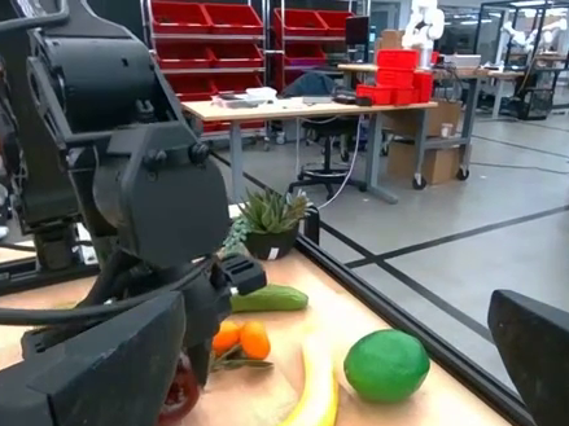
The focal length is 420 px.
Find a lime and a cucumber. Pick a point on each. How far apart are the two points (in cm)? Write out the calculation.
Lime: pixel (389, 365), depth ≈ 39.1 cm
Cucumber: pixel (267, 301), depth ≈ 54.6 cm
Gap in the image plane ≈ 13.0 cm
Depth gap = 54.6 − 39.1 = 15.5 cm
Distance = √(gap in the image plane² + depth gap²) = √(13.0² + 15.5²) = 20.2 cm
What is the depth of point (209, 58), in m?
4.140
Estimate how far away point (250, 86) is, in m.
4.491
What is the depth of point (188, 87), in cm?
415.5
